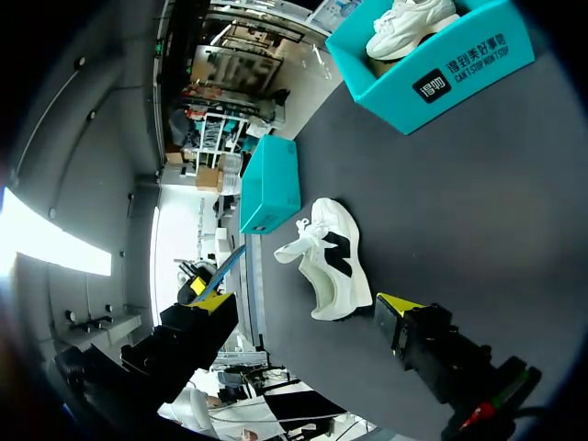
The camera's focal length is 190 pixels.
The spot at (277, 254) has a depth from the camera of 39 centimeters.
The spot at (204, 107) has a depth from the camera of 247 centimeters.
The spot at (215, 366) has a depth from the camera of 156 centimeters.
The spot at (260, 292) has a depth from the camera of 103 centimeters.
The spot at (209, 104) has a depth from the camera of 247 centimeters.
